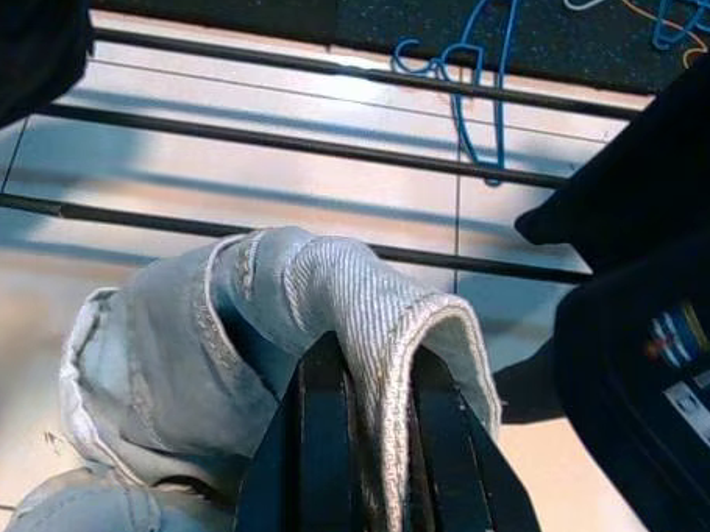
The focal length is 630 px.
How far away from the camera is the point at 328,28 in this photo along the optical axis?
2.825 feet

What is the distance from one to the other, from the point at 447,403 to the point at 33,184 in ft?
2.530

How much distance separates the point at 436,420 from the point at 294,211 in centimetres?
70.7

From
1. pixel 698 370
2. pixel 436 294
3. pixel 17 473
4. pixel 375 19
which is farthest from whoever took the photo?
pixel 375 19

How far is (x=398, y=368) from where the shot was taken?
0.078 meters

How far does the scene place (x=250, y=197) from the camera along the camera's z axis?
30.37 inches

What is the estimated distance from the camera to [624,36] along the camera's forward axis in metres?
0.927

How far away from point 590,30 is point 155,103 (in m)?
0.612

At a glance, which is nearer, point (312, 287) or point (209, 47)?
point (312, 287)

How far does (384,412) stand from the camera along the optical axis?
0.076m

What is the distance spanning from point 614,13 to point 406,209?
0.446 m

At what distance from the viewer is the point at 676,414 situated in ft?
1.181

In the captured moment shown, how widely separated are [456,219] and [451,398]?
2.407 ft

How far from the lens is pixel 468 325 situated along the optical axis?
88mm

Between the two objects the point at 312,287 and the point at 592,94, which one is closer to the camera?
the point at 312,287

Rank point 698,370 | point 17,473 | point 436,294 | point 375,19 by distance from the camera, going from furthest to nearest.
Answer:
1. point 375,19
2. point 17,473
3. point 698,370
4. point 436,294

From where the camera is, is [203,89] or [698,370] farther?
[203,89]

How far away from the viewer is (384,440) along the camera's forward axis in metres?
0.075

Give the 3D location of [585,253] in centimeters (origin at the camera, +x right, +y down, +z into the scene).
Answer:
(20.3, -1.1, 57.6)

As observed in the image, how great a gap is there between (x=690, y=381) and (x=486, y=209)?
0.481m

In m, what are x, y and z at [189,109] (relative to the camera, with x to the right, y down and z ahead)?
(-0.212, -0.200, 0.796)

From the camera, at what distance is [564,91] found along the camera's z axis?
886 millimetres

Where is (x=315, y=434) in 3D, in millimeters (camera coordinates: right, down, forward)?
(-5, 19, 72)
